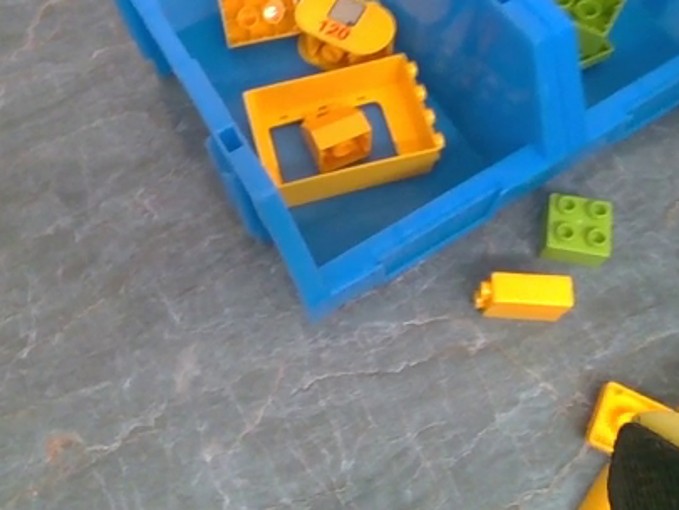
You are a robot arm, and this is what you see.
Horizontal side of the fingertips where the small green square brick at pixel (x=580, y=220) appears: right
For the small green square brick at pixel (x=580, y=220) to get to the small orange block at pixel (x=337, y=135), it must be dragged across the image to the left.
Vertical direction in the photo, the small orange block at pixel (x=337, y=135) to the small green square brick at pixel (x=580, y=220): down.
